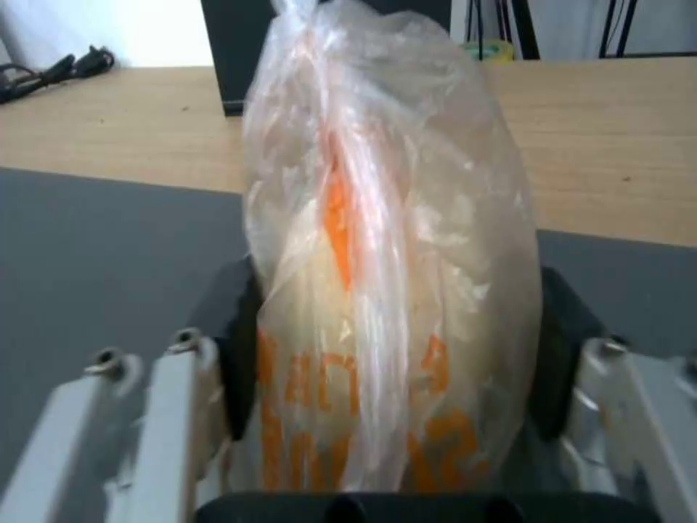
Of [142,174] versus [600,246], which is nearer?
[600,246]

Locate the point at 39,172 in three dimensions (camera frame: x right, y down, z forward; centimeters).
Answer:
(-29.3, -6.2, 32.8)

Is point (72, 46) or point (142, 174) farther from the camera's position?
point (72, 46)

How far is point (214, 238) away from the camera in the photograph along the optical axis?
0.21 meters

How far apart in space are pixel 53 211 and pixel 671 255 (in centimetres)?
39.4

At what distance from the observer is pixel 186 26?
18.51 inches

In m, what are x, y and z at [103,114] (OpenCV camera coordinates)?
(-0.336, -0.149, 0.473)

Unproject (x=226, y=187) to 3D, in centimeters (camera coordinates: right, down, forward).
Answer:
(-9.4, -4.2, 26.6)

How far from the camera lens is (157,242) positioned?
22.1 centimetres

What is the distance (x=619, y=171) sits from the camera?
0.725 feet

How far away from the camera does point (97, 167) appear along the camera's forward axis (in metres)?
0.33

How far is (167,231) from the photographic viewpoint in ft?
0.75

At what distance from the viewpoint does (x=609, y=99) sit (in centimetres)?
30.5

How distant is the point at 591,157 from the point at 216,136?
0.32 metres

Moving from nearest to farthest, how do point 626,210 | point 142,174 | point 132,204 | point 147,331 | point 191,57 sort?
1. point 147,331
2. point 626,210
3. point 132,204
4. point 142,174
5. point 191,57

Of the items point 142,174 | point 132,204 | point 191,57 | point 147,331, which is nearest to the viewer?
point 147,331

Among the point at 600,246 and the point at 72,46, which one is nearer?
the point at 600,246

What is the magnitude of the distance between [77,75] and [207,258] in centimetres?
55.1

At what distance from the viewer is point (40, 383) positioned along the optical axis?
0.492 feet

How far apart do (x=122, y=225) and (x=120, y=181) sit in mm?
69

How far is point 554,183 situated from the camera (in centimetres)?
21.8

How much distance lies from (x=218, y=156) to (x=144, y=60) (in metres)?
0.31

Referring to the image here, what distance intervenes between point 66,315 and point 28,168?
25.2cm
